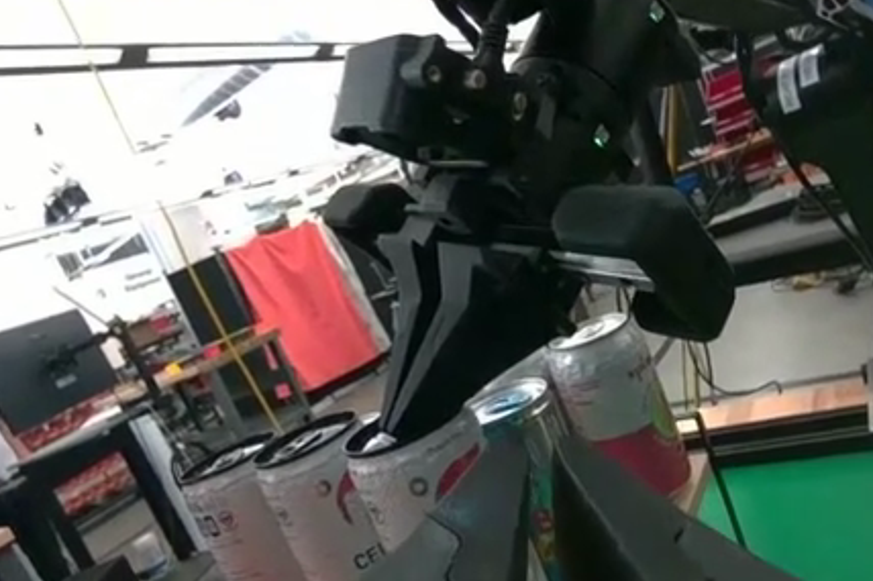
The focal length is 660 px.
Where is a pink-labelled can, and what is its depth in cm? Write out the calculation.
Position in the image: (406, 476)
Endpoints: (362, 495), (482, 438)
Size in pixels = √((482 - 362)² + (495 - 438)²) = 133 px
True size ≈ 5.1 cm
Distance = focal length × true size / size in pixels = 660 × 5.1 / 133 = 25.3 cm
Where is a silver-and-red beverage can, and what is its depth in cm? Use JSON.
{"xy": [313, 496], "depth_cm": 29.2}
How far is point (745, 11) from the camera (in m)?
0.391
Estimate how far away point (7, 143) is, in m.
4.256
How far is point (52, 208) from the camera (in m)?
4.495
